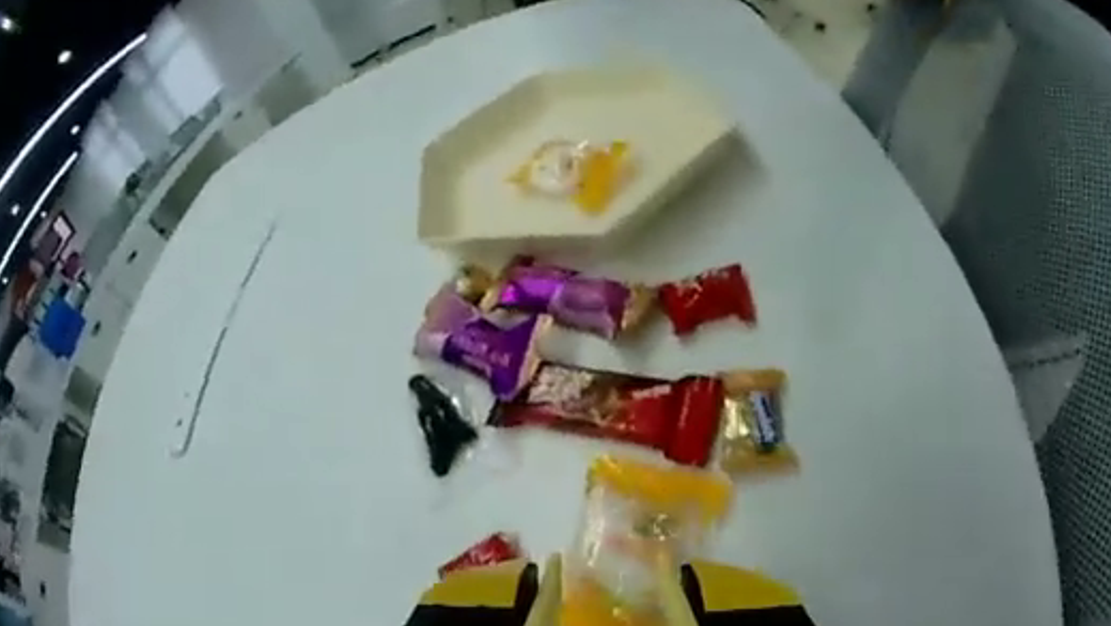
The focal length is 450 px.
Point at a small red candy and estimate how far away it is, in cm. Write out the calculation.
Location: (710, 300)
Endpoints: (660, 310), (750, 292)
Size in the image = √((750 − 660)² + (310 − 292)²) = 92 px
Physical size ≈ 4.2 cm
Distance from the camera = focal length × physical size / size in the image = 450 × 4.2 / 92 = 20.5 cm
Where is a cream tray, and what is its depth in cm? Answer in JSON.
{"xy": [526, 210], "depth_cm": 26.4}
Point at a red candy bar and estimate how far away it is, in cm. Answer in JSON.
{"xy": [614, 404], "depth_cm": 18.0}
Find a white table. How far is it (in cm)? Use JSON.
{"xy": [293, 505], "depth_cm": 20.9}
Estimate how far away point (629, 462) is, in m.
0.172
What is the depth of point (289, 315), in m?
0.294
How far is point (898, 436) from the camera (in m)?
0.157
